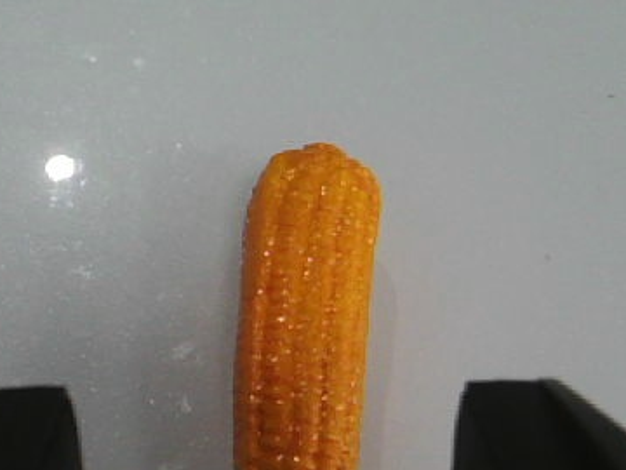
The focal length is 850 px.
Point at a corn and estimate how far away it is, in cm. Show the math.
Pixel: (312, 223)
Opposite edges: (238, 351), (364, 362)
Span in pixels = √((364 - 238)² + (362 - 351)²) = 126 px
Physical span ≈ 4.0 cm
Depth = focal length · physical span / span in pixels = 850 · 4.0 / 126 = 27.0 cm
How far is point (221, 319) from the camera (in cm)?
30.6
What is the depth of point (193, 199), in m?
0.328
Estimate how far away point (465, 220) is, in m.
0.329
